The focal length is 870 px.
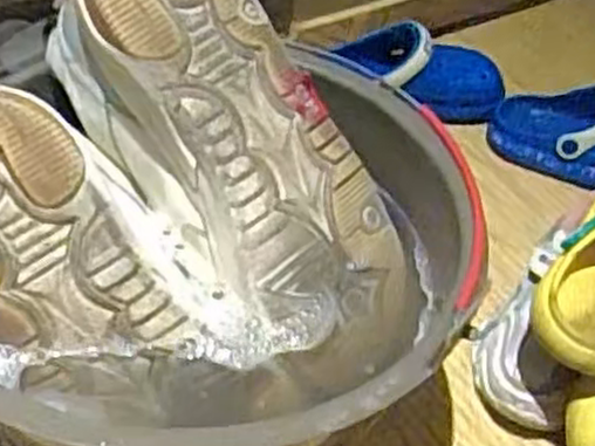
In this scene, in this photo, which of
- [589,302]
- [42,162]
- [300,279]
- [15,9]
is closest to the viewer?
[42,162]

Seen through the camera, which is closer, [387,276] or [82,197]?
[82,197]

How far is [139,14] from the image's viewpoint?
0.406 metres

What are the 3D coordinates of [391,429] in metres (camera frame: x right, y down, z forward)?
(0.058, 0.126, 0.528)

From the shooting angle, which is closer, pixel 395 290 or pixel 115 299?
pixel 115 299

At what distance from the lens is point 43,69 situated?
483mm

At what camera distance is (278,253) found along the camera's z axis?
429 mm

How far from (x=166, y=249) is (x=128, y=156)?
52mm

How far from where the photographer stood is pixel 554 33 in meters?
0.847

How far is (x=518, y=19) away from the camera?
84.3cm

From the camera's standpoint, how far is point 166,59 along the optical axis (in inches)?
16.15

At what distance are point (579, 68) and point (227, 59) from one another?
0.541 metres

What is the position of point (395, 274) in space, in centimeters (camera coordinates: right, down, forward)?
(5.2, 2.8, 46.3)

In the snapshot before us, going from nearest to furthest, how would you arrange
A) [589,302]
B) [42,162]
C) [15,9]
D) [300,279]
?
[42,162]
[300,279]
[589,302]
[15,9]

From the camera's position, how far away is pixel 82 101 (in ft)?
1.495

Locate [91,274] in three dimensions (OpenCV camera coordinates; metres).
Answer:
(-0.094, 0.024, 0.405)

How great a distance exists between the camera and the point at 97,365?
16.09 inches

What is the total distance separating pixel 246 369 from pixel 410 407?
0.164 metres

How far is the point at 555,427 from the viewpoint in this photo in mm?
521

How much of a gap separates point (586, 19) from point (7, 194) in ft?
2.085

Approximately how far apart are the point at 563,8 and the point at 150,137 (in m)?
0.551

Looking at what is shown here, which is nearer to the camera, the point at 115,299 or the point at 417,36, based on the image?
the point at 115,299
